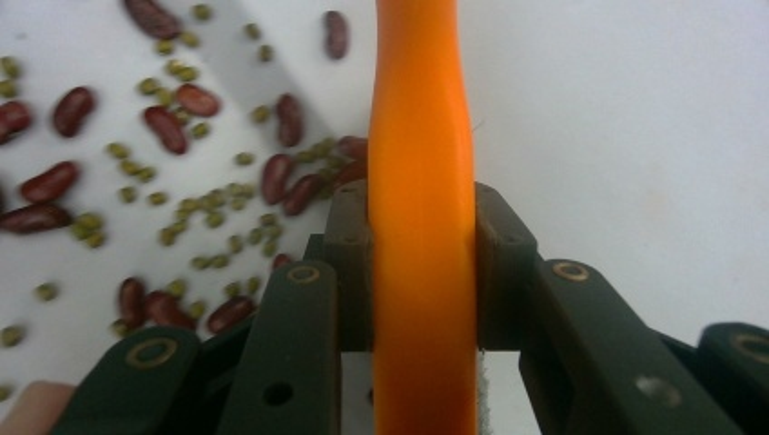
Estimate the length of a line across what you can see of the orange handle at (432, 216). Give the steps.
Real span ≈ 1.9 cm
Edges: (369, 218), (474, 216)
Span in the image = √((474 - 369)² + (218 - 216)²) = 105 px
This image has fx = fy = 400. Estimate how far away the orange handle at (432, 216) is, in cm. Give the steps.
Depth = focal length × real span / span in the image = 400 × 1.9 / 105 = 7.2 cm
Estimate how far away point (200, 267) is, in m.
0.118
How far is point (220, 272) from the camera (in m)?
0.121
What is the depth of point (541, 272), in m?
0.068
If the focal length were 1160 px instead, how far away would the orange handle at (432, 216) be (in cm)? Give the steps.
Depth = focal length × real span / span in the image = 1160 × 1.9 / 105 = 21.0 cm
